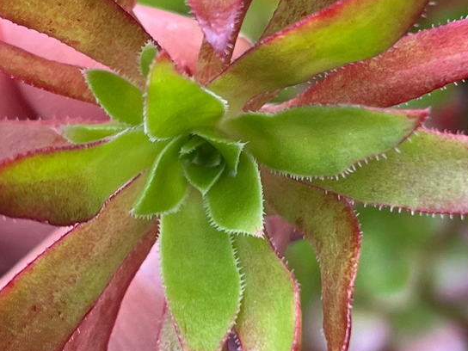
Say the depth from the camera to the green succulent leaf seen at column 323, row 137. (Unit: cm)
15 cm

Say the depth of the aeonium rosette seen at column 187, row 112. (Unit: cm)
15 cm

